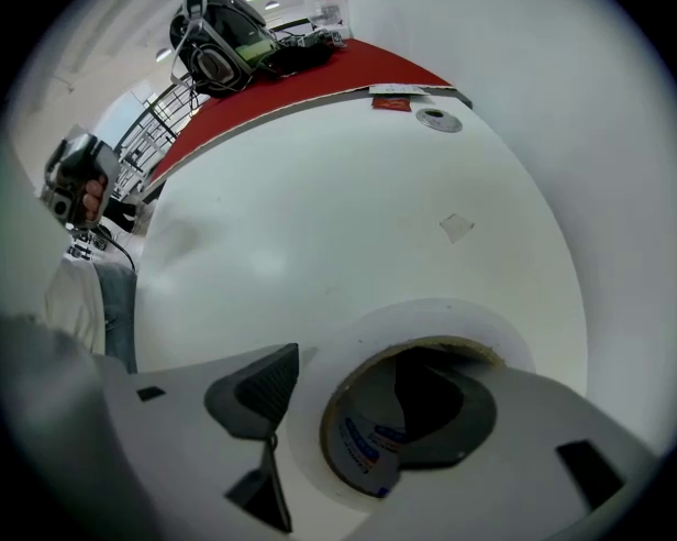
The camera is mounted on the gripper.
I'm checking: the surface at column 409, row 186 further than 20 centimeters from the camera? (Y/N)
N.

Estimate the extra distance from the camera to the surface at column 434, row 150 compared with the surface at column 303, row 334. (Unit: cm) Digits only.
2.7

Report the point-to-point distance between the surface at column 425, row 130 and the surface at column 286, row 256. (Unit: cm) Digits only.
22.2

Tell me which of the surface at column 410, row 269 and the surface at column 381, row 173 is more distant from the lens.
surface at column 381, row 173

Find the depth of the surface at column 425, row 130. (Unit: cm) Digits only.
15.3

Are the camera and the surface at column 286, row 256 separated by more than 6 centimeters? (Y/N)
Y.

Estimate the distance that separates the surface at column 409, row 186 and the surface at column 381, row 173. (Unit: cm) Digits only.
3.0

